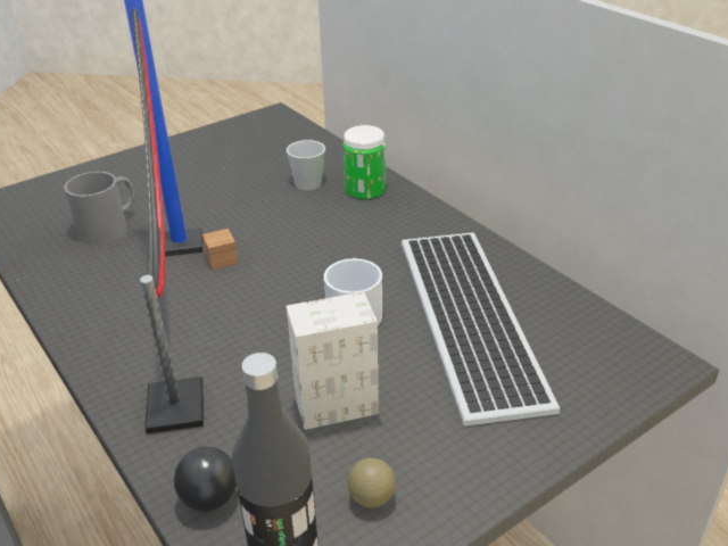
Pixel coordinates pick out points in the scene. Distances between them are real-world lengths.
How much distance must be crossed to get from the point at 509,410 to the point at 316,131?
0.93 metres

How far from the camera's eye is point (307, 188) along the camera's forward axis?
155.3 centimetres

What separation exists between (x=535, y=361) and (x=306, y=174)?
62.6 centimetres

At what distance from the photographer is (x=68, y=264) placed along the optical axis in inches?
53.84

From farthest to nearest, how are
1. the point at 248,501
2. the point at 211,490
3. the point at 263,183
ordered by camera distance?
the point at 263,183 → the point at 211,490 → the point at 248,501

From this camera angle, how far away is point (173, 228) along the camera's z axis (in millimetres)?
1369

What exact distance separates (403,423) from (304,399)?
0.457 feet

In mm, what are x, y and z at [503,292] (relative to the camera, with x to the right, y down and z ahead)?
(221, 32, 1255)

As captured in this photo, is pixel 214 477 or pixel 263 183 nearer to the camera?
pixel 214 477

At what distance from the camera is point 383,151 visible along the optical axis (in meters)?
1.48

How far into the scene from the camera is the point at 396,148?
1808 mm

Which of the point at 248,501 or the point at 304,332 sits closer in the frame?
the point at 248,501

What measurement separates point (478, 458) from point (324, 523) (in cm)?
21.2

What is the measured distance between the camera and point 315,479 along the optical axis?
0.98m

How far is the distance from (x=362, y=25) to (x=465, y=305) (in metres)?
0.81

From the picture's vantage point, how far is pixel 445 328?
1.18 m

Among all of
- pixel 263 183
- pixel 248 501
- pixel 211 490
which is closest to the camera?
pixel 248 501

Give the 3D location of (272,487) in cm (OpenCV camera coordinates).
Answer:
(-8.7, 20.3, 74.7)

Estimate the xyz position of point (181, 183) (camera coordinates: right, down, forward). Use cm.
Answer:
(-36.8, -18.0, 159.0)

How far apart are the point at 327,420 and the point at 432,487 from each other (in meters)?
0.17

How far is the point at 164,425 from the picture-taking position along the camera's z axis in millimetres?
1038

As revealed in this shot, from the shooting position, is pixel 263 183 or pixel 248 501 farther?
pixel 263 183

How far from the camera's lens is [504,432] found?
103.2cm
